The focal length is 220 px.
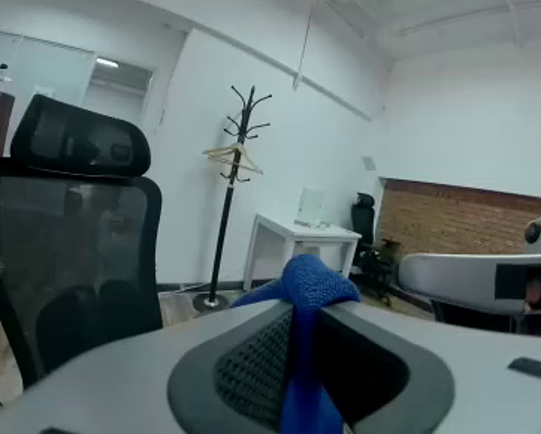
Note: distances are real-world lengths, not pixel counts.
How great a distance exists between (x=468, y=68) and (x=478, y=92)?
364 millimetres

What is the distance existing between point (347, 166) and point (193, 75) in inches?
75.10

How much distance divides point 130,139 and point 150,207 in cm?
21.2

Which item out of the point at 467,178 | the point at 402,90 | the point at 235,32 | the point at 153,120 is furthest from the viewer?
the point at 153,120

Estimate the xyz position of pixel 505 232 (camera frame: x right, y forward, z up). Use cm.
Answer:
(230.7, 155.7, -23.0)

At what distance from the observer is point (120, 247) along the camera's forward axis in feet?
1.952

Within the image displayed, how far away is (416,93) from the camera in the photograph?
7.366 ft

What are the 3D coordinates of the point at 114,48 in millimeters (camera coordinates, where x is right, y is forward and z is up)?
(-2373, 2475, 2344)

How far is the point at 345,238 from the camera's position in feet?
6.394

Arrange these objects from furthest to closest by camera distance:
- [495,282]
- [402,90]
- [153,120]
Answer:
[153,120]
[402,90]
[495,282]

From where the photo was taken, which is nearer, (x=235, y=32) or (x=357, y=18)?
(x=235, y=32)

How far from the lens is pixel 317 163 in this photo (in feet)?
7.573

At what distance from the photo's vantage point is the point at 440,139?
204.1 cm

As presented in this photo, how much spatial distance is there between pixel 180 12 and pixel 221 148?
113.5 cm

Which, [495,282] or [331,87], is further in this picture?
[331,87]

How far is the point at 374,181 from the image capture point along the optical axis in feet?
9.001

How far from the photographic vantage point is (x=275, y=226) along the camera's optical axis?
5.956ft

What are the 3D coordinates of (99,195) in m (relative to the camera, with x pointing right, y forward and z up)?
(-0.454, 0.535, 0.047)

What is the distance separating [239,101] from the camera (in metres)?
1.754

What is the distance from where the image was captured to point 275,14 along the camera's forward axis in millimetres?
1622

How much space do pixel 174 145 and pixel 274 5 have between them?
5.252 feet

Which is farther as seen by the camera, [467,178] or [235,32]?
[467,178]

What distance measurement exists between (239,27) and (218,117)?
31.87 inches
